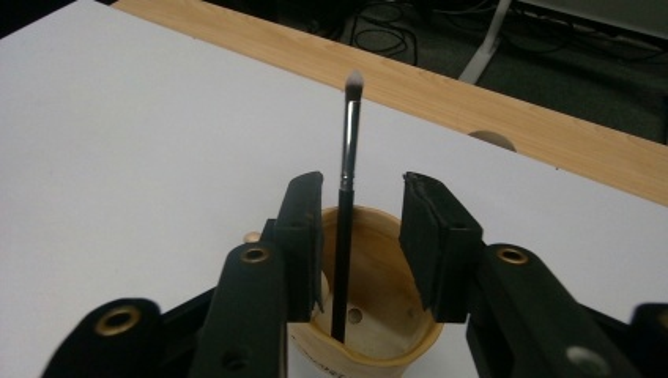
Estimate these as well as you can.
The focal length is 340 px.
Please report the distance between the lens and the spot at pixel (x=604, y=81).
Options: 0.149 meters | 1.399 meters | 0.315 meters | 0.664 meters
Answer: 1.399 meters
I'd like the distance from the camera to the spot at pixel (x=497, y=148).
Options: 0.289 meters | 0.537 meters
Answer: 0.289 meters
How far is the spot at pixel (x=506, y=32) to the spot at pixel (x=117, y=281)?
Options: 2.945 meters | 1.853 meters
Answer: 1.853 meters
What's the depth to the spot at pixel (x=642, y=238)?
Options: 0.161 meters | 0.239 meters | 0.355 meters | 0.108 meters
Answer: 0.239 meters
